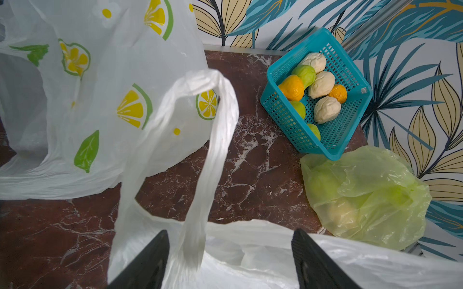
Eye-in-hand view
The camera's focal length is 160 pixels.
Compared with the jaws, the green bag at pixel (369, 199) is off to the right.
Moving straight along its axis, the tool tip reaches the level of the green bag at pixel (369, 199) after 220 millimetres.
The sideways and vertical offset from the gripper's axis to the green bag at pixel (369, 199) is 322 millimetres to the right and 191 millimetres down.
